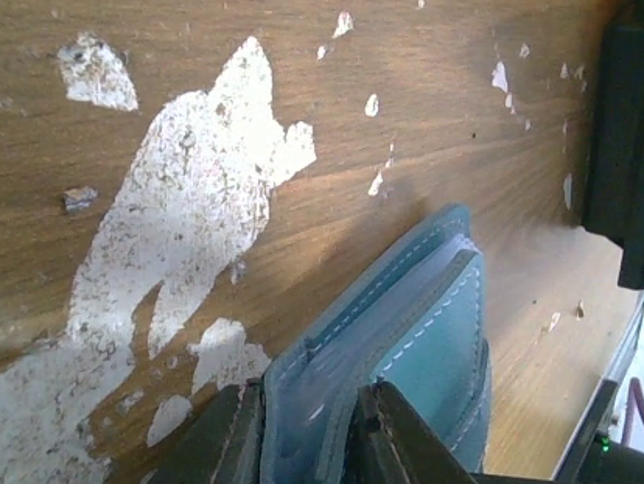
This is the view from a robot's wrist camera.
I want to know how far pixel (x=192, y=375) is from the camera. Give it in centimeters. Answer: approximately 9cm
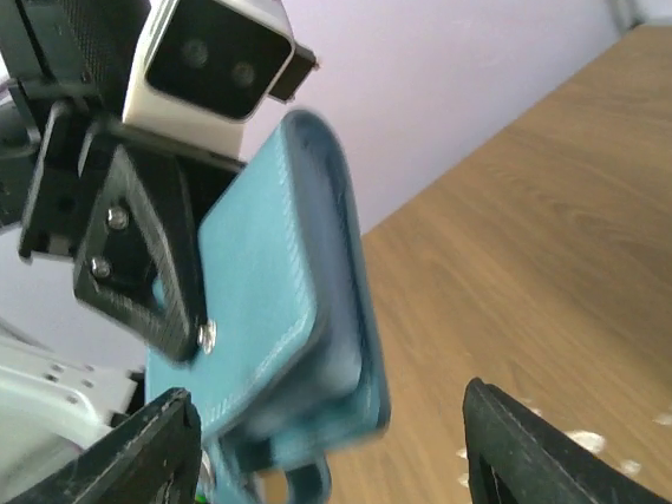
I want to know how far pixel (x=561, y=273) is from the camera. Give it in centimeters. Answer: approximately 42cm
